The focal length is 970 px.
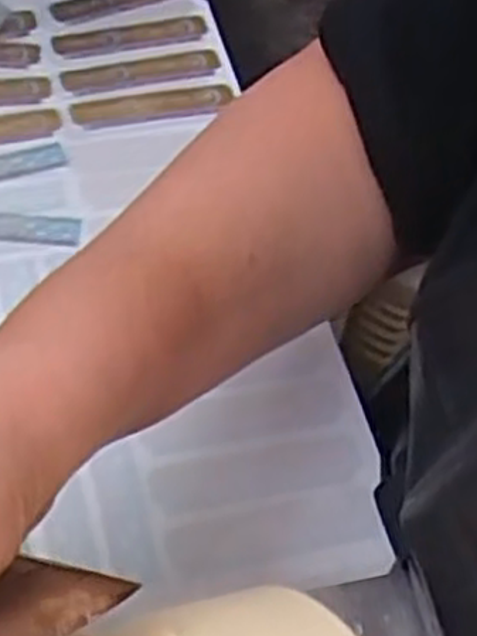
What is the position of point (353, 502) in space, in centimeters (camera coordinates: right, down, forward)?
(5.0, 8.1, 42.3)

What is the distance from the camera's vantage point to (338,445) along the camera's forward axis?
1.440 ft

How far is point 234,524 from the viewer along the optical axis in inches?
16.21

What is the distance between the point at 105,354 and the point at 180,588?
16.5 cm

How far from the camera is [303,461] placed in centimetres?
43.4

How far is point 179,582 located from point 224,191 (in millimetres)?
166

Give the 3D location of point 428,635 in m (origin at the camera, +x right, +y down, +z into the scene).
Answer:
(0.077, 0.128, 0.389)

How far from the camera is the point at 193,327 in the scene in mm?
300

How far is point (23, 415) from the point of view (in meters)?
0.24

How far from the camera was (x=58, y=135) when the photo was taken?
531 mm

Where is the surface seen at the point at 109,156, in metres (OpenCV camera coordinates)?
(-0.070, -0.086, 0.531)

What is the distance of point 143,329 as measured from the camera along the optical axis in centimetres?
27.7

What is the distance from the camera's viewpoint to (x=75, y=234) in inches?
19.37

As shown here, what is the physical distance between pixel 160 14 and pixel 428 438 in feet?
1.25

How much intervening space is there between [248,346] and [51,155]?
23.2cm

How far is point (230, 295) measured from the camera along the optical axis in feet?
1.04

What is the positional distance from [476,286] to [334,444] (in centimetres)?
15.0
